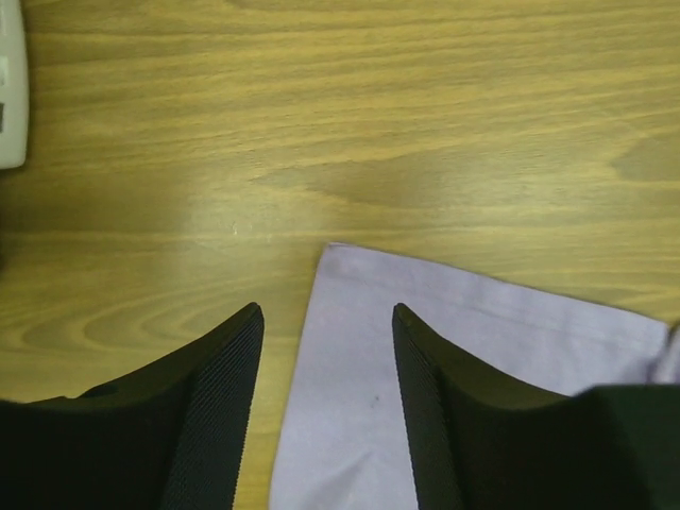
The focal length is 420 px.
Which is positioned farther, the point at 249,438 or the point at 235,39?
the point at 249,438

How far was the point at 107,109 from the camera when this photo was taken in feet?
0.716

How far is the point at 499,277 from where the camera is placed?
0.227m

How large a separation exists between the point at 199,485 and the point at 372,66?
20.1 centimetres

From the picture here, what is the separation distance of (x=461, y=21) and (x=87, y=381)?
28.3 centimetres

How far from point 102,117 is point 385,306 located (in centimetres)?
18.2

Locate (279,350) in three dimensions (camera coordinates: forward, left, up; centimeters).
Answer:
(23.2, 3.5, -5.0)

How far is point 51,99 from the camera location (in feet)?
0.714

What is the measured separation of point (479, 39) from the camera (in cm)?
21.3

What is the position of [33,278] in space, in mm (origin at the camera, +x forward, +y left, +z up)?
(229, 172, -10)

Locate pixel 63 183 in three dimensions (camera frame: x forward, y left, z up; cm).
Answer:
(22.3, 15.1, 4.2)

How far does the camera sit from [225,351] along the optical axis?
0.345 ft

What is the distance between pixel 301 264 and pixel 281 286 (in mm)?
17

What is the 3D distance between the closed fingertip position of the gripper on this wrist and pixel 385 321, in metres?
0.087

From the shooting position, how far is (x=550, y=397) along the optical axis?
6.4cm

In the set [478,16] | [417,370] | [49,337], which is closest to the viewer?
[417,370]

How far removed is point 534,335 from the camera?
0.230m

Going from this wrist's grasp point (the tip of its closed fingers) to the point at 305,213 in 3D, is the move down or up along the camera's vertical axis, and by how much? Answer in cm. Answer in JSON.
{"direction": "up", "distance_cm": 4.4}

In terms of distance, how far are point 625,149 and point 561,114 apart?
0.129 ft

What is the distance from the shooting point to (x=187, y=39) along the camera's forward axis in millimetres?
214

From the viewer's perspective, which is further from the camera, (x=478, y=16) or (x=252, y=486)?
(x=252, y=486)

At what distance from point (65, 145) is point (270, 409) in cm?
18.2

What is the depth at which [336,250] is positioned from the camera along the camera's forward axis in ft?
0.738

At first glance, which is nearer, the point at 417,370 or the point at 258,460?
the point at 417,370

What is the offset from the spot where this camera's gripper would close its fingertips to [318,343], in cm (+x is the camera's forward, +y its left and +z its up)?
(8.2, 0.7, -2.8)

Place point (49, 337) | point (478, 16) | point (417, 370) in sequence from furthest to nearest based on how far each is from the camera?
1. point (49, 337)
2. point (478, 16)
3. point (417, 370)

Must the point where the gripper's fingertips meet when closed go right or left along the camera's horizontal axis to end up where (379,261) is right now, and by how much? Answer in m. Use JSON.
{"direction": "right", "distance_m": 0.026}
